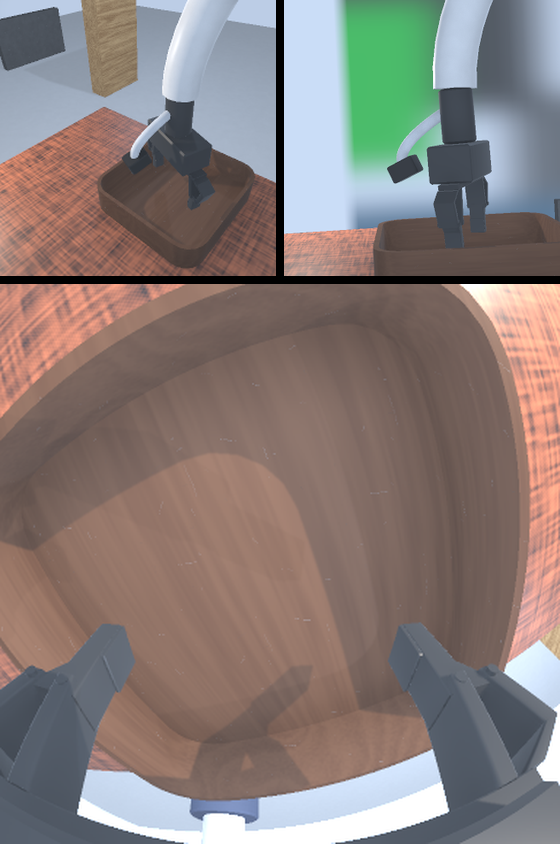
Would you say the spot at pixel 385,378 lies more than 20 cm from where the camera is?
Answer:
no
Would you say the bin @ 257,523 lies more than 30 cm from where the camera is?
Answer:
no
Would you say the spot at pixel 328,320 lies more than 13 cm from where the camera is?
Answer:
no
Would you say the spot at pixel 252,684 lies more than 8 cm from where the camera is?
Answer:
yes
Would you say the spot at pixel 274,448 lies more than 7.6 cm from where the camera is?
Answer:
yes
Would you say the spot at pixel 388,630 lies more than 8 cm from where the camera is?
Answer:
yes
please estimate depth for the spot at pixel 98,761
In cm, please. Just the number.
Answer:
21.2
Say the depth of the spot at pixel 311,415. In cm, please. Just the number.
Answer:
9.8
